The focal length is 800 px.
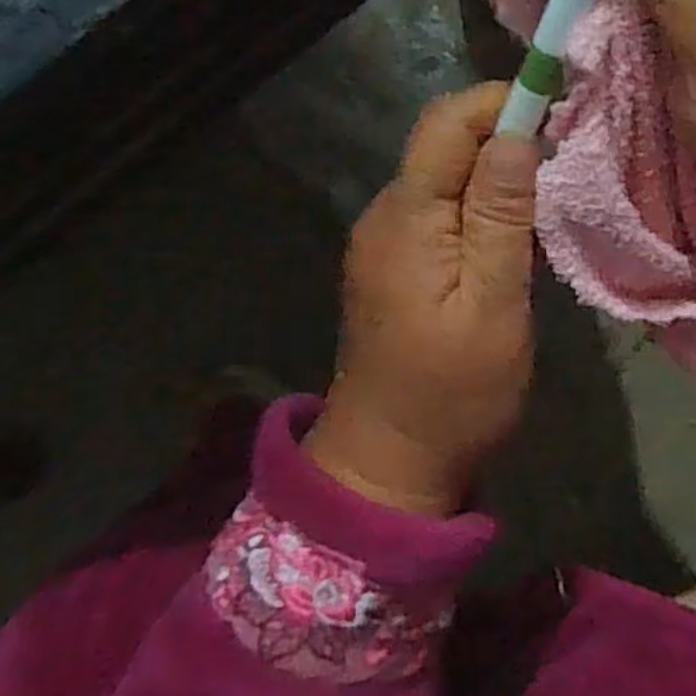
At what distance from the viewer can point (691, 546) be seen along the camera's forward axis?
2.461 ft

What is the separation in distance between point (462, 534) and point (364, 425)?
0.045m

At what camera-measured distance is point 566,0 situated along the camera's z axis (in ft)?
0.636

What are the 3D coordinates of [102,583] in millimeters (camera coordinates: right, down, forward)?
(-102, 96, 404)

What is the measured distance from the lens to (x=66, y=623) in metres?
0.397

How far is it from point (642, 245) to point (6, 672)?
0.325m

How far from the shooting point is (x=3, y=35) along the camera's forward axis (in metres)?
0.239

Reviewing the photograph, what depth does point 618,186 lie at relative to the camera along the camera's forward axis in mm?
212

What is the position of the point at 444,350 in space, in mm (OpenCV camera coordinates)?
(29, -1, 231)

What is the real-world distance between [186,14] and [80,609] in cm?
26.7

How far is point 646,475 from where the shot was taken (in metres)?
0.770

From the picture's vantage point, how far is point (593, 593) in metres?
0.348

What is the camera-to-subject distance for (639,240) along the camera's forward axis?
0.222 metres

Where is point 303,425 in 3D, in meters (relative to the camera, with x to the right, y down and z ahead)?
(-0.012, 0.023, 0.292)

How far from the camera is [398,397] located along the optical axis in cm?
24.5
